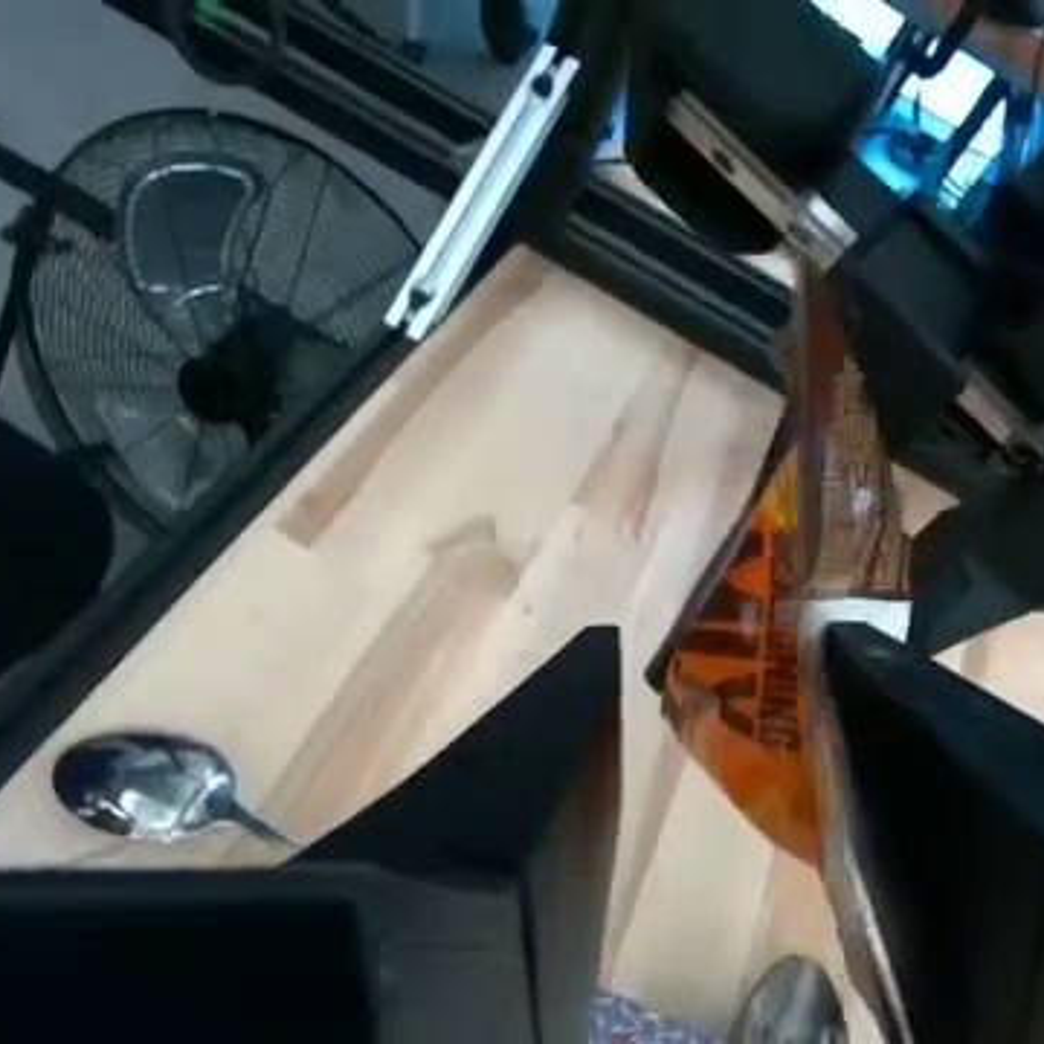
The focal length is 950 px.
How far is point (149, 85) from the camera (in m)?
1.744
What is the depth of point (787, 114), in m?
0.156
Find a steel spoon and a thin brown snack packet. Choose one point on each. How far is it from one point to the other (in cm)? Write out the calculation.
Steel spoon: pixel (146, 784), depth ~ 27.2 cm
Thin brown snack packet: pixel (816, 549), depth ~ 12.7 cm
Difference across the image ~ 18.4 cm
Depth difference = 27.2 - 12.7 = 14.5 cm
Total distance = sqrt(difference across the image**2 + depth difference**2) = sqrt(18.4**2 + 14.5**2) = 23.4 cm
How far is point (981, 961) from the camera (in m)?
0.068
